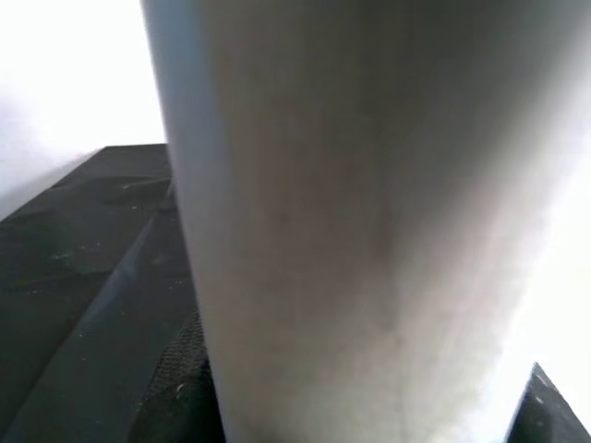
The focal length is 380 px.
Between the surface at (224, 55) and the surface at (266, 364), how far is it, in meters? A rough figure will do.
approx 0.05 m
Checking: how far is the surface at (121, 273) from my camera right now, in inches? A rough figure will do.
Roughly 13 in from the viewpoint.
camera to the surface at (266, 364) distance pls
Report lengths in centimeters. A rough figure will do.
I'd estimate 6 cm.
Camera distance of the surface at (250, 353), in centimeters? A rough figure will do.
Around 6 cm.
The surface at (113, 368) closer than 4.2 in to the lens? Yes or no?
no
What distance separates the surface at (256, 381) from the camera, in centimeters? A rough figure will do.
6 cm, roughly.
